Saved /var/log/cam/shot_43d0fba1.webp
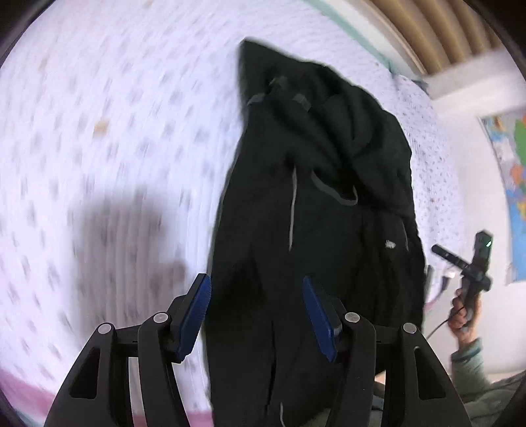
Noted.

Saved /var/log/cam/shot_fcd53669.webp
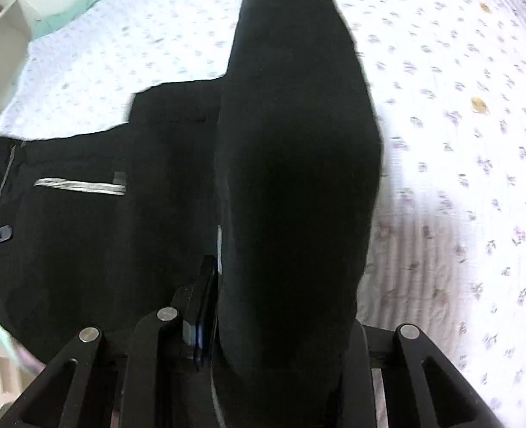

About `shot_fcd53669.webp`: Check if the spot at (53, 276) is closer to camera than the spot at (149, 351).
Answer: No
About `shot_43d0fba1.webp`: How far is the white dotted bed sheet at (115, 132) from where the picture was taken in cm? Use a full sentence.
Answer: Looking through the camera, the white dotted bed sheet at (115, 132) is about 18.8 centimetres away.
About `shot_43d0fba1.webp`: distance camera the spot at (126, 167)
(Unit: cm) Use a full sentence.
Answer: The spot at (126, 167) sits 19.7 centimetres from the camera.
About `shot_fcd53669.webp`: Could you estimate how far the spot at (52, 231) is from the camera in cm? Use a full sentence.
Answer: The distance from the camera to the spot at (52, 231) is 15.7 centimetres.
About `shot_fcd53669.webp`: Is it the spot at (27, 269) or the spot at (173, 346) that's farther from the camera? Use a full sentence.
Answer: Between the spot at (27, 269) and the spot at (173, 346), the greater distance from the camera belongs to the spot at (27, 269).
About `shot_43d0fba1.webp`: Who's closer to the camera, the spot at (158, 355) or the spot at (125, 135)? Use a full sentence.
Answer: Between the spot at (158, 355) and the spot at (125, 135), the one that comes first in depth is the spot at (158, 355).
